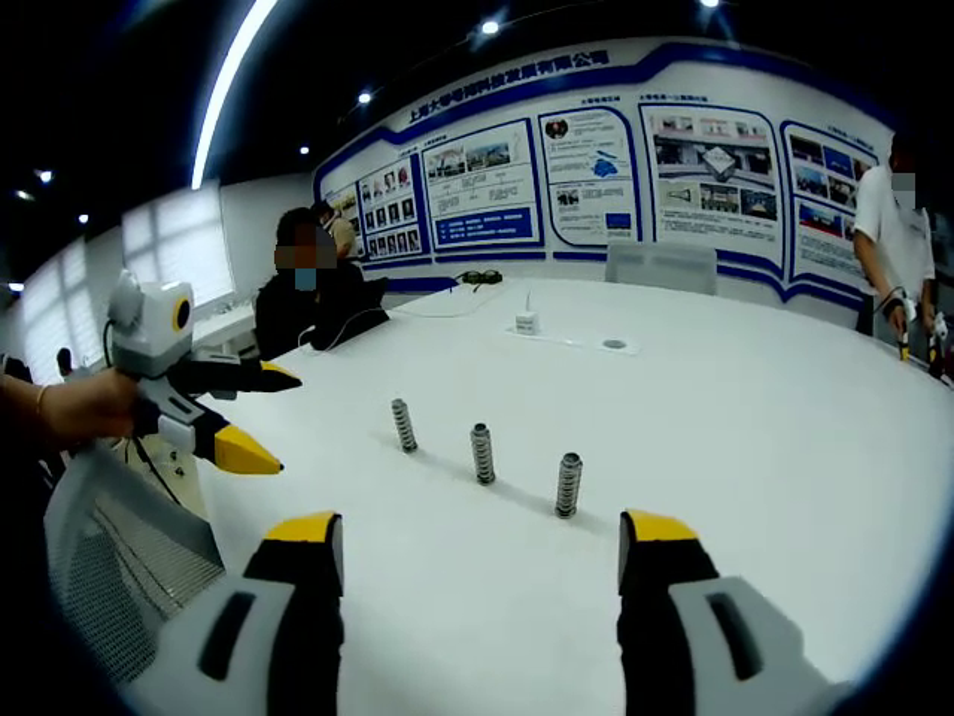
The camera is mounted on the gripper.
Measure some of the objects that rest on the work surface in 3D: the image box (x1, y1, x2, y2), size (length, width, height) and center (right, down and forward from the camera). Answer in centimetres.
metal spring: [555, 452, 583, 519]; [1.6, 0.9, 5.5]; [6.6, 9.5, 20.5] cm
metal spring: [471, 424, 496, 485]; [1.4, 1.2, 5.3]; [0.6, 8.3, 25.3] cm

